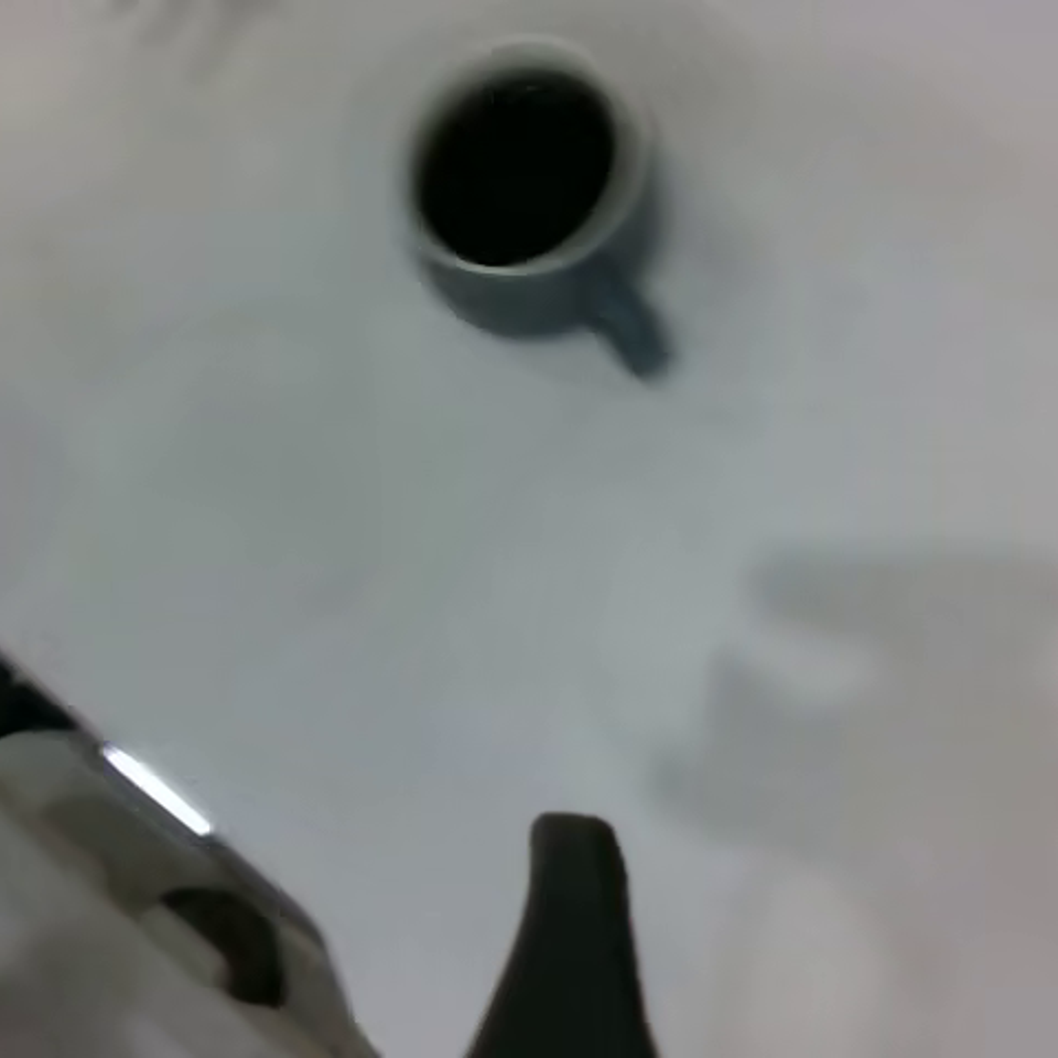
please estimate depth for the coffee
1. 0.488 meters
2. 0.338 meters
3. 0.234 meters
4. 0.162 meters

1. 0.488 meters

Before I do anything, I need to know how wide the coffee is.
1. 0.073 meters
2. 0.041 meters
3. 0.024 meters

1. 0.073 meters

